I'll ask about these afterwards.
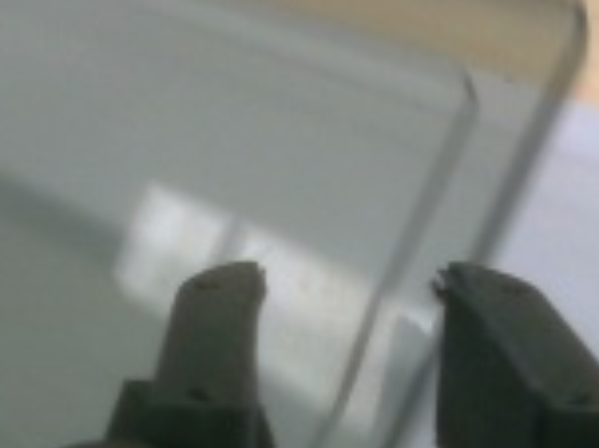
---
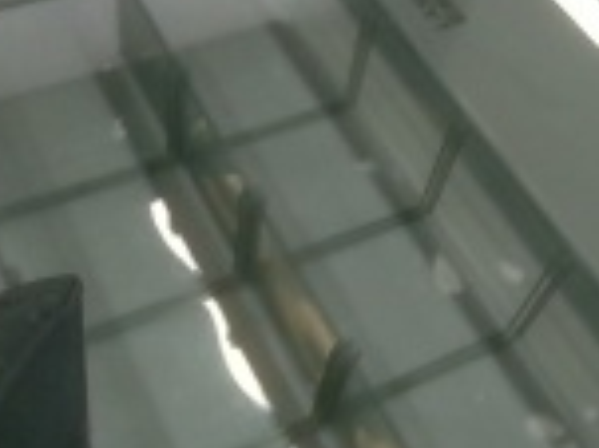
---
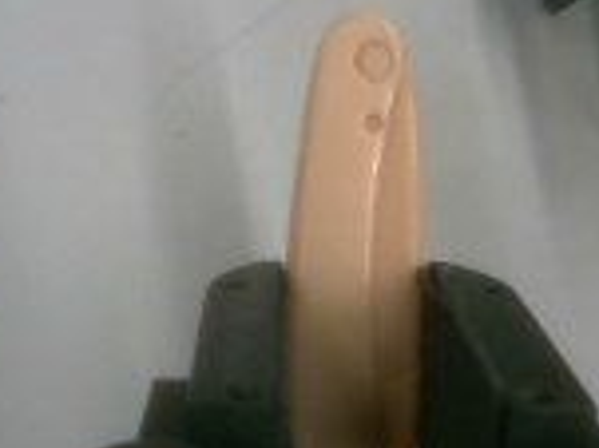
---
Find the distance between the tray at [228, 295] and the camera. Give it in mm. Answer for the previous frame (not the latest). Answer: 244
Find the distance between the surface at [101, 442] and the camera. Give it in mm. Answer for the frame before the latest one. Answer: 216
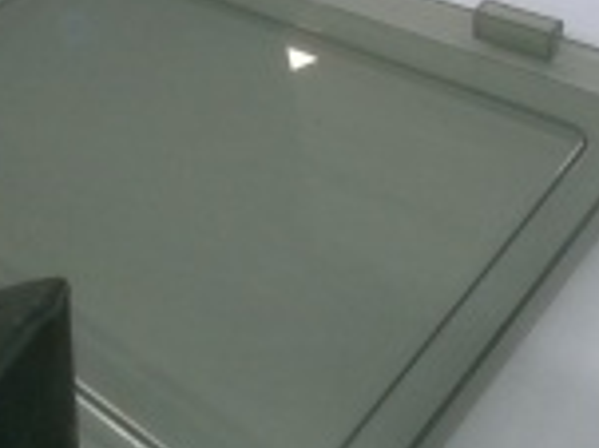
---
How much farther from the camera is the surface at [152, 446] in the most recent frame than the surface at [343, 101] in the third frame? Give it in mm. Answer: 82
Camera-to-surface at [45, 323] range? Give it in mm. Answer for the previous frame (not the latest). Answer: 143
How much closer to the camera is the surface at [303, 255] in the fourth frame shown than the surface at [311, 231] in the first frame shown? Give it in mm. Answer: 42
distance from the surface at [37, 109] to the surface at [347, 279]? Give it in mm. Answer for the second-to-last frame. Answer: 78
